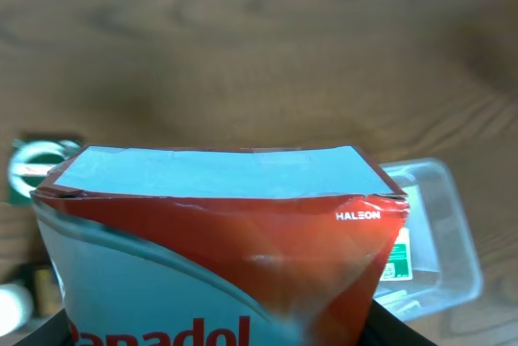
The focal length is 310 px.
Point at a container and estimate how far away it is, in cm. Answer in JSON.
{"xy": [444, 284], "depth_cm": 38.7}
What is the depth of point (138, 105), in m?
0.353
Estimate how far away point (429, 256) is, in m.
0.391
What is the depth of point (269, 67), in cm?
40.0
